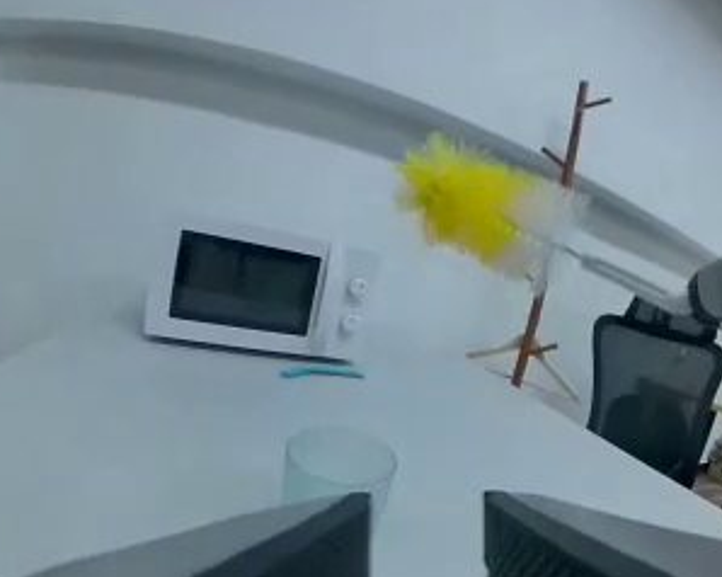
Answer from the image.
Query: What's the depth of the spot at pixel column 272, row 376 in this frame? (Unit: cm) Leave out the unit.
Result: 62.0
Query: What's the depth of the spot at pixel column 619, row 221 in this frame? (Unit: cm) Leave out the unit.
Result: 132.8
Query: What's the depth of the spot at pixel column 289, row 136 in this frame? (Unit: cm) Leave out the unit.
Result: 106.3
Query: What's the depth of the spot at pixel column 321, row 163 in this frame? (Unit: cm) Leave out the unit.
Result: 108.8
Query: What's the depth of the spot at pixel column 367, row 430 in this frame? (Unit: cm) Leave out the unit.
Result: 48.4
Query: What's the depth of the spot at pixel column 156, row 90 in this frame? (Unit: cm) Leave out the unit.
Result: 97.5
